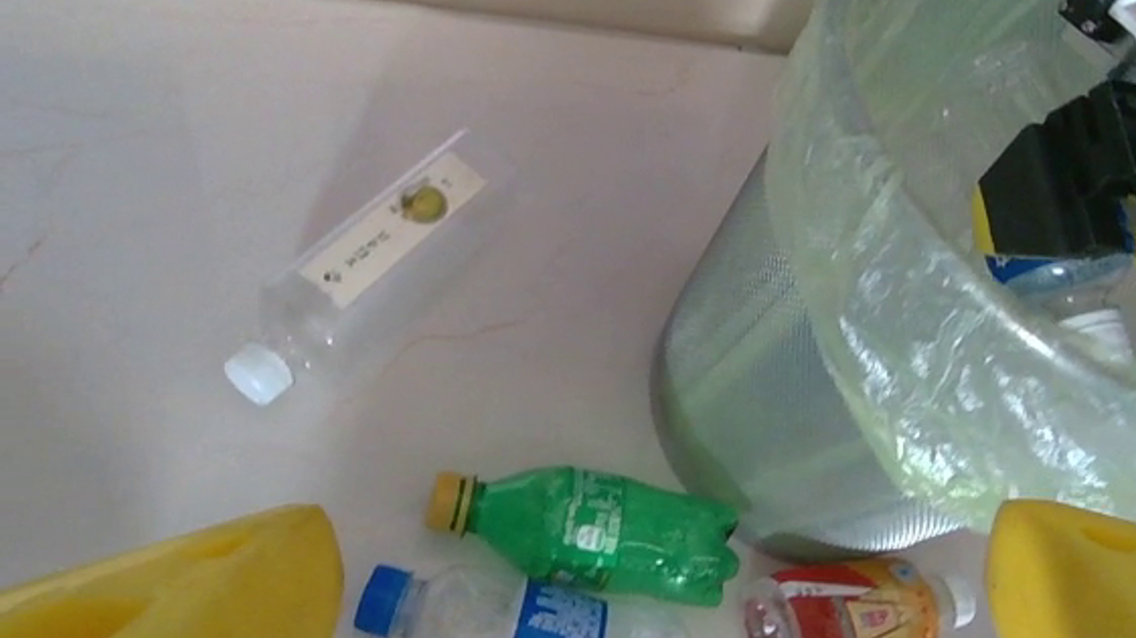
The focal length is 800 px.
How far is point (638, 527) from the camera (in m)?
0.40
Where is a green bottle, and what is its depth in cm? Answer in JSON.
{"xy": [598, 527], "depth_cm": 39.4}
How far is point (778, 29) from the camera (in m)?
0.77
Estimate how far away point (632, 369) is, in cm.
51.9
